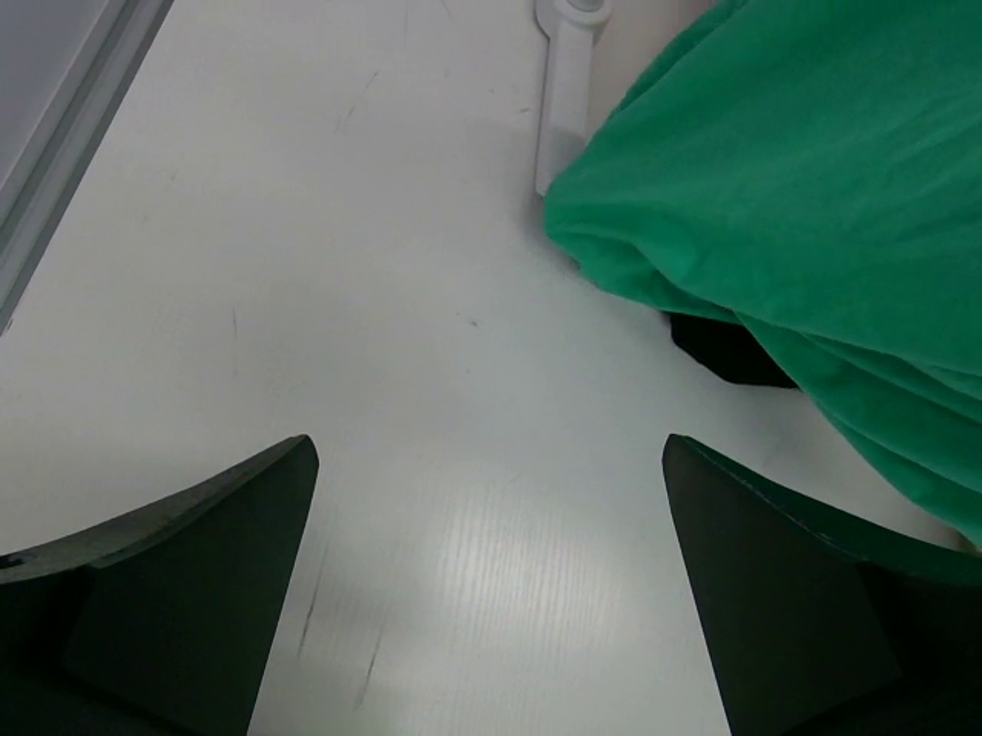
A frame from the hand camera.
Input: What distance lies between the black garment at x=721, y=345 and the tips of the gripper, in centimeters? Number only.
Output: 33.1
